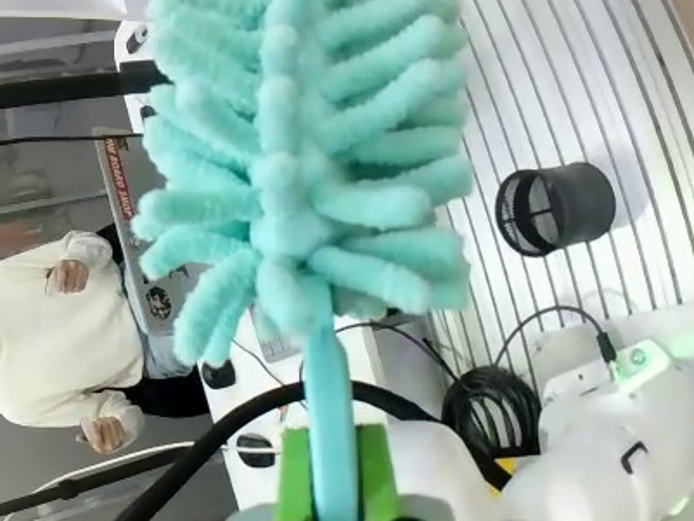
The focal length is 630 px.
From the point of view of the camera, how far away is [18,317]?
1321 millimetres

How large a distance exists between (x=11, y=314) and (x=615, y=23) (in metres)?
1.349

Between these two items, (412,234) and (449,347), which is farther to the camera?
(449,347)

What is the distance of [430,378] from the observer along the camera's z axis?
27.90 inches

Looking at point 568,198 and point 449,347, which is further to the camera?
point 449,347

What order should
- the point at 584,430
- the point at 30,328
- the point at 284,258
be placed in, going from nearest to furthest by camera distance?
the point at 284,258 < the point at 584,430 < the point at 30,328

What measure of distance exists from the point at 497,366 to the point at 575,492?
0.251m

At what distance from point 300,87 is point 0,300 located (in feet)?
4.725

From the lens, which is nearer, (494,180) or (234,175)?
(234,175)

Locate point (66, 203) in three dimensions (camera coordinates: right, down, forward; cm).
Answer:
(-123.7, -26.7, 260.2)

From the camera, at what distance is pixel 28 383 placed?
1333 millimetres

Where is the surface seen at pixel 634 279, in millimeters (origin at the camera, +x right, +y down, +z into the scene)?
(250, 14, 509)

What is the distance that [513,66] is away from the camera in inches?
22.54

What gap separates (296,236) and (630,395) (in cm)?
43.6

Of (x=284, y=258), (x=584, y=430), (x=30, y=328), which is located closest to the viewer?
(x=284, y=258)

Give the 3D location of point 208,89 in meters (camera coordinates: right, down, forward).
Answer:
(-0.026, -0.033, 0.115)

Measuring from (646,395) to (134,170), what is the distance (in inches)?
31.15

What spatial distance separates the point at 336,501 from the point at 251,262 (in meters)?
0.048

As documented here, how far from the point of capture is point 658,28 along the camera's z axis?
0.450m

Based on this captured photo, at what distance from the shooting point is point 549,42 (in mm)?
537

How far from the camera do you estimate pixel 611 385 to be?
0.493 meters

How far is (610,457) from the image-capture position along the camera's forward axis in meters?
0.412

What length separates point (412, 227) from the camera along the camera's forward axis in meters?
0.116
